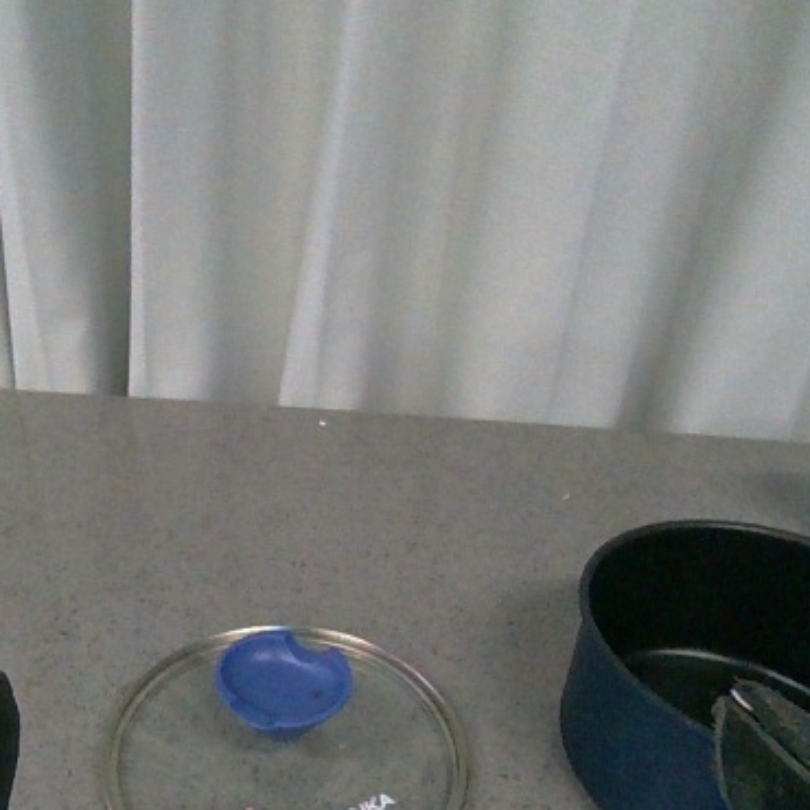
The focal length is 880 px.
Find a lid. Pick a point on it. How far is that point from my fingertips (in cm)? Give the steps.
Where the fingertips would meet: at (354, 709), depth ≈ 10.2 cm
Lid: at (268, 802), depth ≈ 38.7 cm
Forward = object depth - fingertip depth = 38.7 - 10.2 = 28.5 cm
Right of the fingertips ≈ -1.3 cm
Down from the fingertips ≈ 10.1 cm
Straight-line distance = sqrt(forward^2 + right^2 + down^2) = sqrt(28.5^2 + (-1.3)^2 + 10.1^2) = 30.3 cm
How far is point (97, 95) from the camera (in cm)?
62.8
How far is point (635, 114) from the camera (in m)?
0.588
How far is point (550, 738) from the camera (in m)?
0.425
